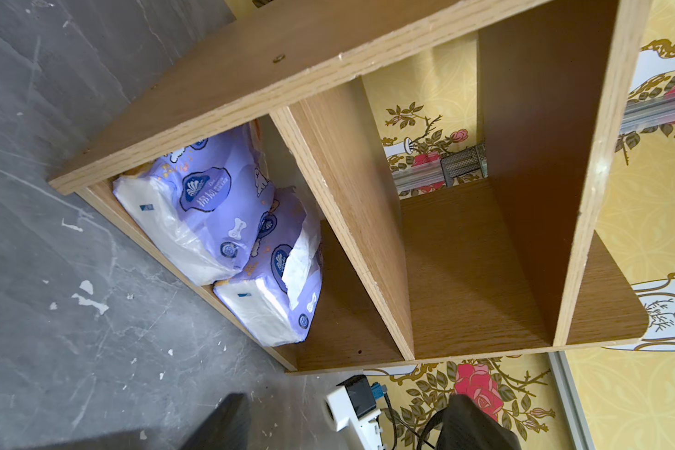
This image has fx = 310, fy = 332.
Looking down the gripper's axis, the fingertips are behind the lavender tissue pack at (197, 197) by 15.7 cm.
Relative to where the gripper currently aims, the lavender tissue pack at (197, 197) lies 10.8 cm to the left and 0.8 cm up.
